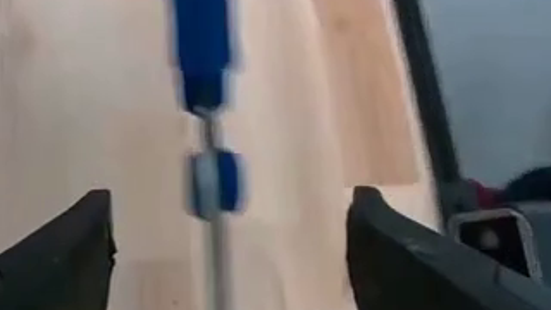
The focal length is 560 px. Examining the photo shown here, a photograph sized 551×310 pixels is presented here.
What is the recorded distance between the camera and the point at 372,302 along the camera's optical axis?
9.6 cm

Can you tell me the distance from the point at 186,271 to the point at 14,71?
0.128m

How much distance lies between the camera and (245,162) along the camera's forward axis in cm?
29.1

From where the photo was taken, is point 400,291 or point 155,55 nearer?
point 400,291

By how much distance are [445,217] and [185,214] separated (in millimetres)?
146

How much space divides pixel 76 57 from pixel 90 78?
0.042 ft

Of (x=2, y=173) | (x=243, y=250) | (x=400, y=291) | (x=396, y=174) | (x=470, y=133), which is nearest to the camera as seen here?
(x=400, y=291)

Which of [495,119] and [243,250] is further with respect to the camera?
[495,119]

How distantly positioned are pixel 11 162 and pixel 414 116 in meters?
0.223

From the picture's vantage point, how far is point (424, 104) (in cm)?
34.3

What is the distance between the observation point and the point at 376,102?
0.331 meters

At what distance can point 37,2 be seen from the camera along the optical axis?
26.5cm

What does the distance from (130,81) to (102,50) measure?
0.021 metres

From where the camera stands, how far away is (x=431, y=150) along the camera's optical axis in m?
0.337

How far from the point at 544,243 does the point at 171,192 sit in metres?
0.175

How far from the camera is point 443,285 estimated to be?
77mm

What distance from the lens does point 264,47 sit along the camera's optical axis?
1.019ft

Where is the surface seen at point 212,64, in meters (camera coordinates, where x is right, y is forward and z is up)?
(-0.010, 0.089, 0.015)

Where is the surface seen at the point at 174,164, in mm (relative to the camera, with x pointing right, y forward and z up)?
(-51, 275, -5)

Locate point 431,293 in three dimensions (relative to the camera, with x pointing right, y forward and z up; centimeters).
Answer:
(2.0, 7.9, -1.8)

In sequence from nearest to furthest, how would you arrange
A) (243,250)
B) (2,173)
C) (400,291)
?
(400,291)
(2,173)
(243,250)

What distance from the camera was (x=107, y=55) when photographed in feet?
0.899

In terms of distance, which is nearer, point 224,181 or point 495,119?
point 224,181
